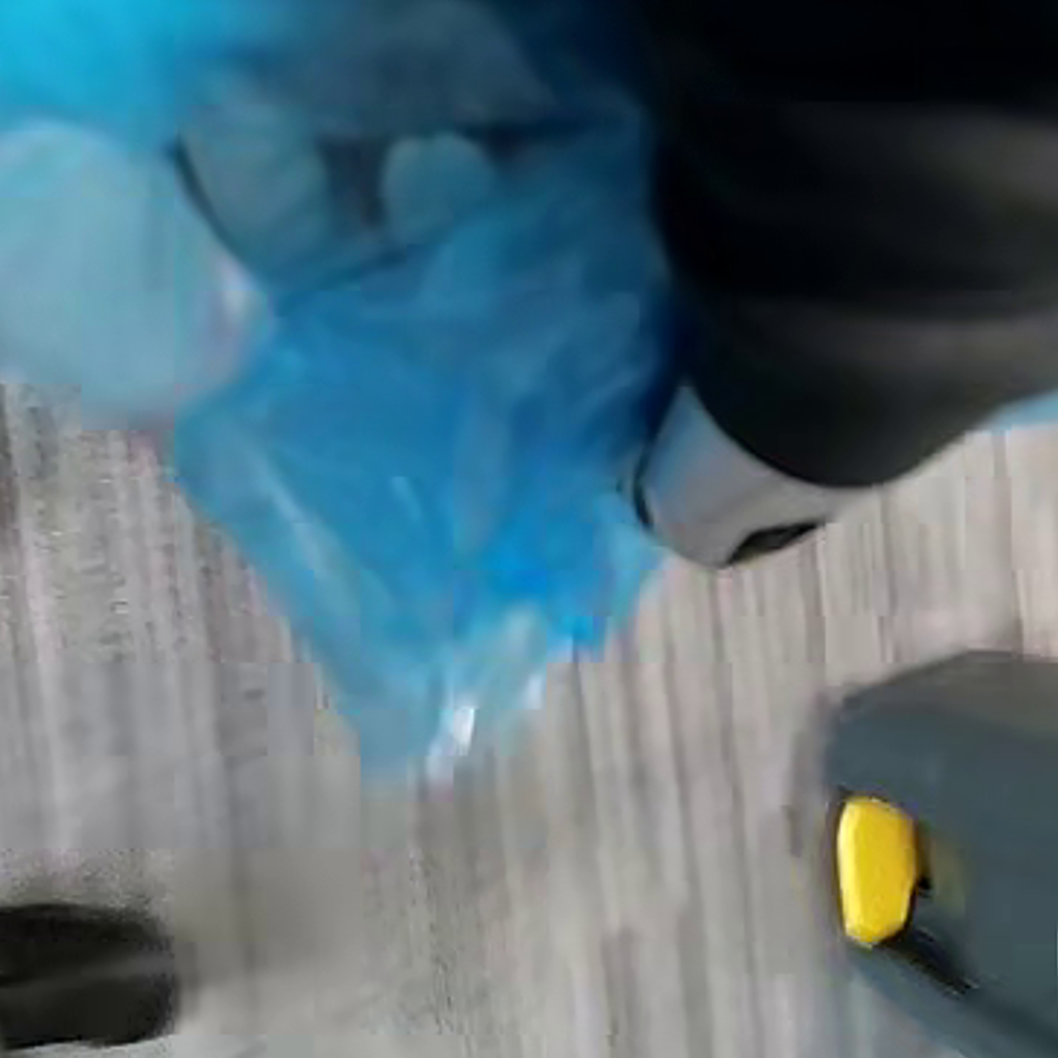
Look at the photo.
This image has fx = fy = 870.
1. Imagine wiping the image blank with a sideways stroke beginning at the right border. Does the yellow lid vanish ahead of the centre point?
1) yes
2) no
1)
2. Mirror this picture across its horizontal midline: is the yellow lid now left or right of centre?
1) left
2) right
2)
